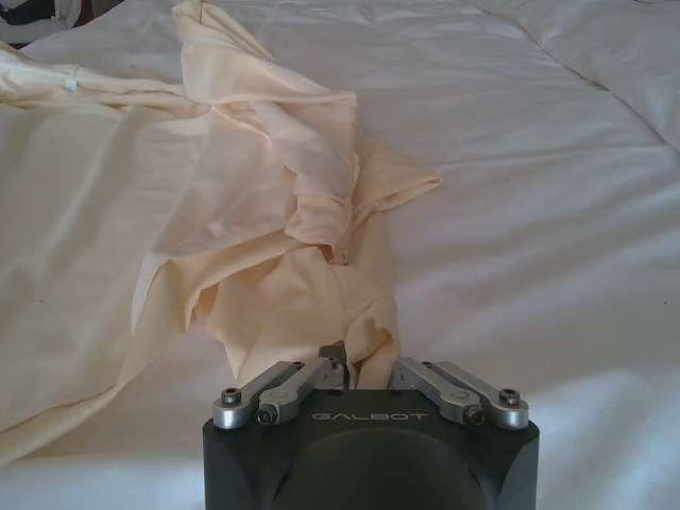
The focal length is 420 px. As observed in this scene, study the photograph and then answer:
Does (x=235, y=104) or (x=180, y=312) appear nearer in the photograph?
(x=180, y=312)

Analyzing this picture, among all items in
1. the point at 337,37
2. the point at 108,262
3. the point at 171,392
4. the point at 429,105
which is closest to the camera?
the point at 171,392

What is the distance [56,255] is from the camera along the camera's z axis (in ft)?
1.035

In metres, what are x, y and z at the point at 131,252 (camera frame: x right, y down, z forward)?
(-0.159, -0.004, 0.322)

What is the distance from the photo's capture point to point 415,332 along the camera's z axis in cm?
25.0

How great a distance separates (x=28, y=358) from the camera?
245 millimetres

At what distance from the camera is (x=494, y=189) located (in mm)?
361

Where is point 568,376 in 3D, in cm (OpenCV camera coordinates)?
(12.6, 6.4, 22.1)

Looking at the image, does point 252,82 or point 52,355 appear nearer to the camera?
point 52,355

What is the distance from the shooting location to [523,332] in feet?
0.806

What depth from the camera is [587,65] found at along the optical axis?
0.563m

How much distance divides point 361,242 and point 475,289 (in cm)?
8.4

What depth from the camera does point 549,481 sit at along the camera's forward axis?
192mm

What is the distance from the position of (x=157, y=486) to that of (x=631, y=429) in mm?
227

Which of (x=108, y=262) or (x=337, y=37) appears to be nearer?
(x=108, y=262)

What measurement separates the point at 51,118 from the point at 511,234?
0.554 m

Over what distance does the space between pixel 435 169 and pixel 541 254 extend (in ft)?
0.450

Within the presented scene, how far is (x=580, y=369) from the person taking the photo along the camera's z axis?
224 mm

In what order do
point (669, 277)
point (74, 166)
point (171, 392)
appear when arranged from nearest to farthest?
1. point (171, 392)
2. point (669, 277)
3. point (74, 166)

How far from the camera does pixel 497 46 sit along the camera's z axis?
27.46 inches

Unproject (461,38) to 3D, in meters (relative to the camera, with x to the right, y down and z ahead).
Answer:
(0.226, -0.393, 0.738)

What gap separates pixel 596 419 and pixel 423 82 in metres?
0.499

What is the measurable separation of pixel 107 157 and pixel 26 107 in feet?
0.764
